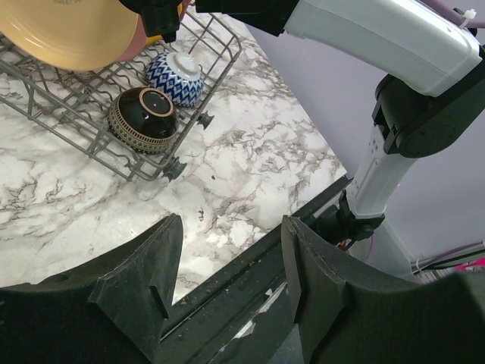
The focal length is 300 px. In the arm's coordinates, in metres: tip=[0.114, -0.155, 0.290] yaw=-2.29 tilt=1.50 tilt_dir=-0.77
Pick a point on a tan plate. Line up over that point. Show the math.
Tan plate: pixel (71, 34)
Where the gripper would land: (100, 318)
Error right in the image ≈ -0.140 m
Error up in the image ≈ 0.307 m
Image right, in the arm's axes = (cos(yaw), sin(yaw)) = (cos(-2.29), sin(-2.29)) = (-0.659, -0.752)
Image up, in the arm's axes = (-sin(yaw), cos(yaw)) = (0.752, -0.659)
Move = error right · image right + error up · image up = -0.140 · (-0.659, -0.752) + 0.307 · (0.752, -0.659) = (0.323, -0.097) m
Target = tip + move = (0.114, -0.155) + (0.323, -0.097) = (0.437, -0.252) m
Distance to move = √(0.323² + (-0.097)²) = 0.337 m
Already lined up (within 0.02 m)? 0.337 ≥ 0.02, so no
